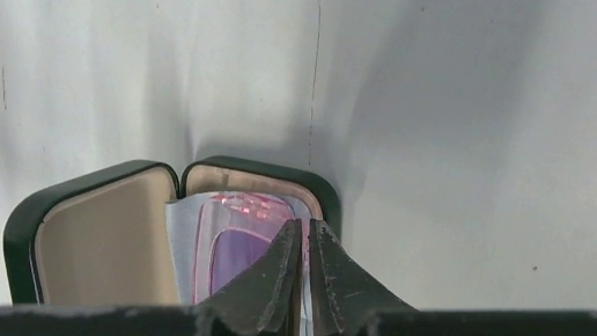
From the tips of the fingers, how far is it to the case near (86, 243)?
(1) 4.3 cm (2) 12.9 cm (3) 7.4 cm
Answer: (3) 7.4 cm
